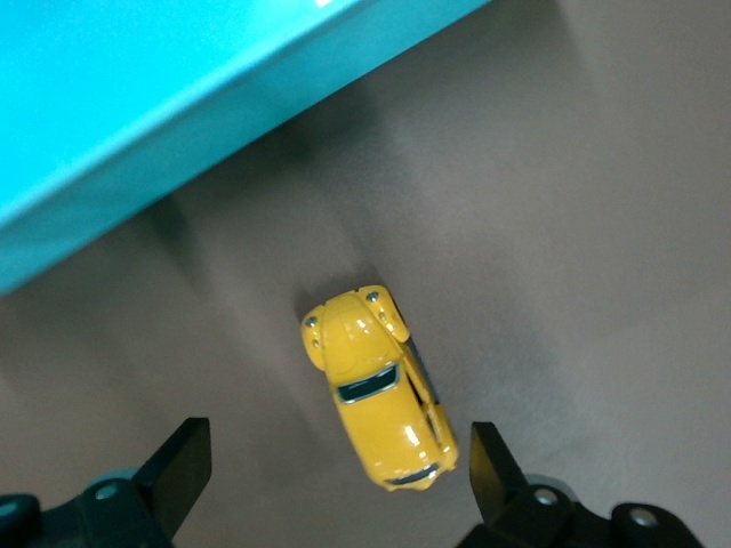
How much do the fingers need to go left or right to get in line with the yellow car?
1.5 cm right

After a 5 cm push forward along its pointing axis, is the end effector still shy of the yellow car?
no

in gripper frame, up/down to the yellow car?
1.2 cm up

